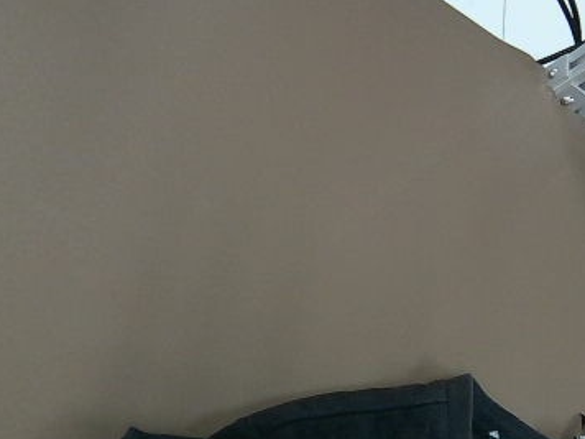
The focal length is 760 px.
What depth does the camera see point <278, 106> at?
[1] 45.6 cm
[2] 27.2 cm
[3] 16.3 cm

[1] 45.6 cm

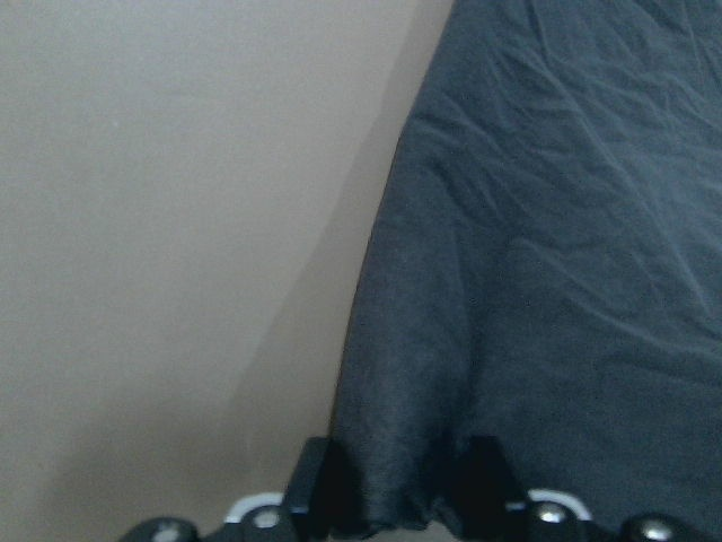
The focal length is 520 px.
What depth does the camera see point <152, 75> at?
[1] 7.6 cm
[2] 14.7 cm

[2] 14.7 cm

